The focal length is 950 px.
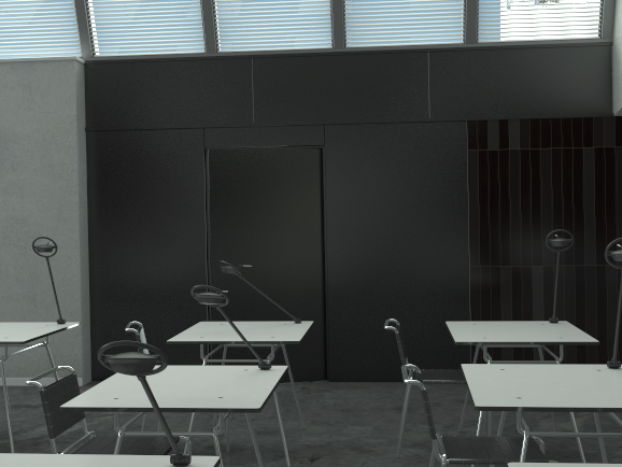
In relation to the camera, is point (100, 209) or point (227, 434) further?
point (100, 209)

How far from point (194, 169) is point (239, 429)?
93.9 inches

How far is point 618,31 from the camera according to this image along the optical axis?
695 cm

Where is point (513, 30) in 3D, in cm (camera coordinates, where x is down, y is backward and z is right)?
(-152, -720, 152)

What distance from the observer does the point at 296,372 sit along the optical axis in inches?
291

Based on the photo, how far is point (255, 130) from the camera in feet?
24.2

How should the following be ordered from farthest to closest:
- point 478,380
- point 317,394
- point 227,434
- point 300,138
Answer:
point 300,138
point 317,394
point 227,434
point 478,380

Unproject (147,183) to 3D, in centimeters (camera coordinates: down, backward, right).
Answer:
(-39, -744, -128)

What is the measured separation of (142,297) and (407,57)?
276cm

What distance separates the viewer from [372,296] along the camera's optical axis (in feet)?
24.0

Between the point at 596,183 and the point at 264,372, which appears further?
the point at 596,183

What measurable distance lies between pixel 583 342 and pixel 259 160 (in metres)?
3.25

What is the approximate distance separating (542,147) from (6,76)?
162 inches

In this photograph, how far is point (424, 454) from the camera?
5162 mm

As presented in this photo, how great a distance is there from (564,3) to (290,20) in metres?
3.09

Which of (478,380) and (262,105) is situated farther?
(262,105)

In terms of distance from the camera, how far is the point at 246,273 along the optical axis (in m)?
7.24

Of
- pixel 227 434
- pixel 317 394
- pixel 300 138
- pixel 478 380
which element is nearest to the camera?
pixel 478 380

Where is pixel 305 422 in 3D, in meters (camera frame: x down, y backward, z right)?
(1.18, -5.97, -0.04)

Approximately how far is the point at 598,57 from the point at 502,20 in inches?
29.9

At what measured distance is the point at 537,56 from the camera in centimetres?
717

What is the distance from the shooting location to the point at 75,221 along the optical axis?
7.27m

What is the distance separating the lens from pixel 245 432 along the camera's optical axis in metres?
5.73
